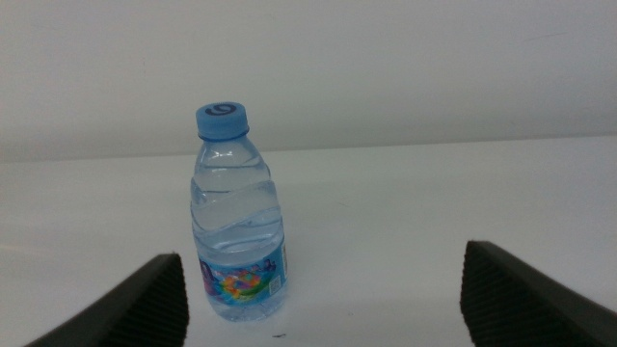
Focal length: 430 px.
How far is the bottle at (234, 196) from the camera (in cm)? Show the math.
Physical span ≈ 16.0 cm
Edge pixels: (226, 102), (246, 320)
Span in pixels = √((246 - 226)² + (320 - 102)²) = 219 px
Distance from the camera = focal length × physical span / span in pixels = 430 × 16.0 / 219 = 31.4 cm
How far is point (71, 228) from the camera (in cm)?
44.8
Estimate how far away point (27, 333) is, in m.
0.33
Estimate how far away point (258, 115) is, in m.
0.62
